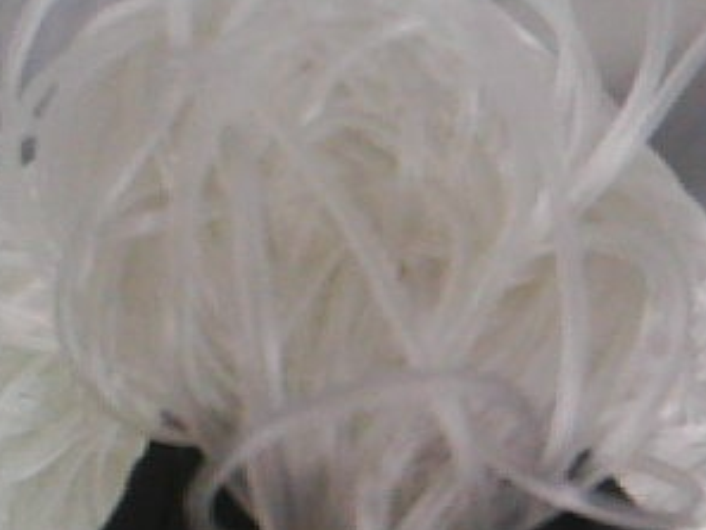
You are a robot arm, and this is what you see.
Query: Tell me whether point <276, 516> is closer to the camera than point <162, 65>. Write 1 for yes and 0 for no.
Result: 1
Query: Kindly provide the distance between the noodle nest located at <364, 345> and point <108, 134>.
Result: 1.6 in
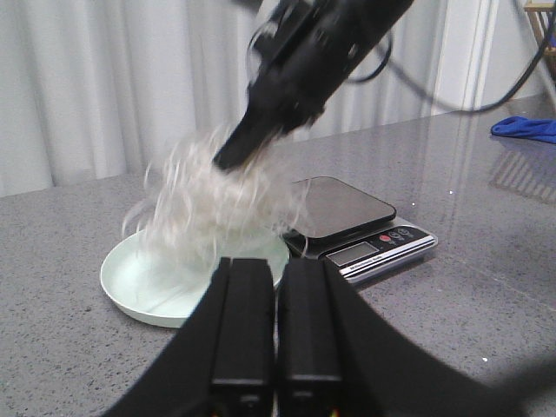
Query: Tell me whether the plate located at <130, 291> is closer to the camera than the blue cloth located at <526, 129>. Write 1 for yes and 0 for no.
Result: 1
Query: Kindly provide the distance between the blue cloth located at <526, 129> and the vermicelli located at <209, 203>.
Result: 33.1 in
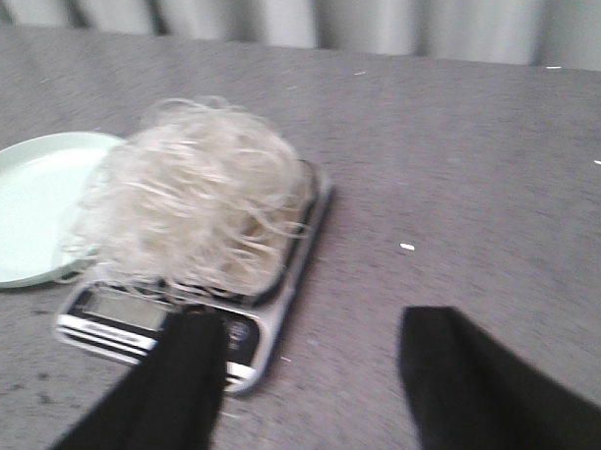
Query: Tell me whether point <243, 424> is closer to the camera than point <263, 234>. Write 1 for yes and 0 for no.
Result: 1
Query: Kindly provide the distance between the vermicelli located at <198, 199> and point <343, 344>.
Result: 5.5 in
